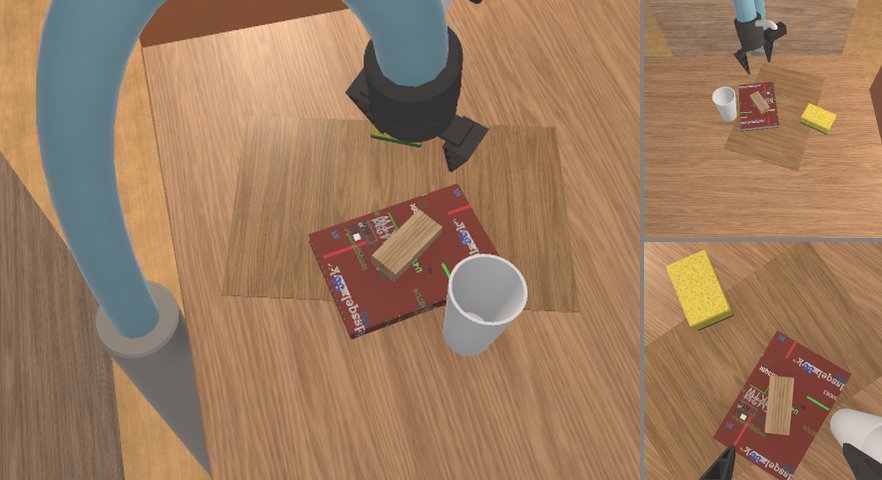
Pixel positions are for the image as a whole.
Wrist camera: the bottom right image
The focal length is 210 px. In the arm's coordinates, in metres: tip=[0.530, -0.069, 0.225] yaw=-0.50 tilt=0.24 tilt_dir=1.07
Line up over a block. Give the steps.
Block: at (779, 405)
Where the gripper would land: (773, 403)
Offset right in the image: about 0.009 m
Offset up in the image: about -0.003 m
Image right, in the arm's axes = (cos(yaw), sin(yaw)) = (cos(-0.50), sin(-0.50)) = (0.878, -0.479)
Image up, in the arm's axes = (-sin(yaw), cos(yaw)) = (0.479, 0.878)
Move = offset right * image right + offset up * image up = 0.009 * (0.878, -0.479) + (-0.003) * (0.479, 0.878) = (0.006, -0.007) m
New position = tip + move = (0.530, -0.069) + (0.006, -0.007) = (0.536, -0.076) m
Length of the move = sqrt(0.006^2 + (-0.007)^2) = 0.009 m
Lined up already (within 0.02 m)? 0.009 < 0.02, so yes
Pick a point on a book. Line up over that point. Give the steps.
Book: at (806, 412)
Where the gripper would land: (773, 403)
Offset right in the image: about 0.049 m
Offset up in the image: about -0.017 m
Image right, in the arm's axes = (cos(yaw), sin(yaw)) = (cos(-0.50), sin(-0.50)) = (0.878, -0.479)
Image up, in the arm's axes = (-sin(yaw), cos(yaw)) = (0.479, 0.878)
Move = offset right * image right + offset up * image up = 0.049 * (0.878, -0.479) + (-0.017) * (0.479, 0.878) = (0.035, -0.038) m
New position = tip + move = (0.530, -0.069) + (0.035, -0.038) = (0.565, -0.107) m
Length of the move = sqrt(0.035^2 + (-0.038)^2) = 0.052 m
Lined up already (within 0.02 m)? 0.052 >= 0.02, so no
